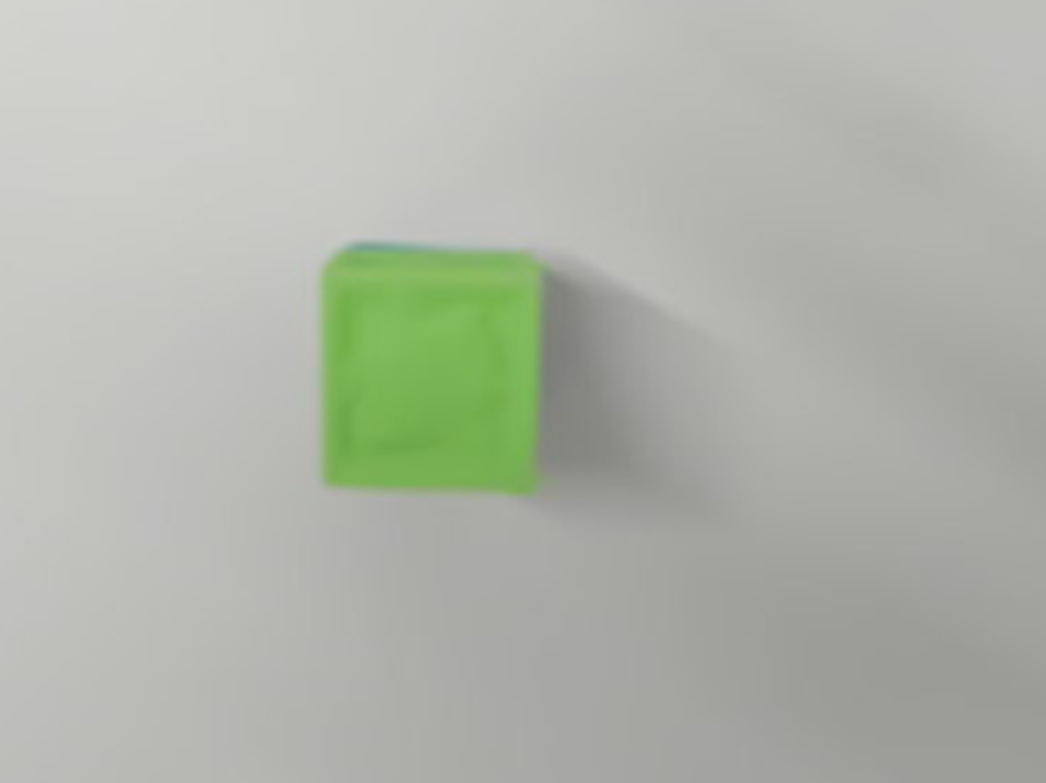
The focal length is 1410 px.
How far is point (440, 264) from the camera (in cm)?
37.9
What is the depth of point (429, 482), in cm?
35.7
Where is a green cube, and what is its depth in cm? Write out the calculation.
Position in the image: (432, 334)
Opposite edges: (324, 366), (539, 372)
Apparent span = sqrt((539 - 324)**2 + (372 - 366)**2) = 215 px
Real span ~ 5.3 cm
Distance from the camera = focal length * real span / apparent span = 1410 * 5.3 / 215 = 34.8 cm
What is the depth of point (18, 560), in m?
0.466
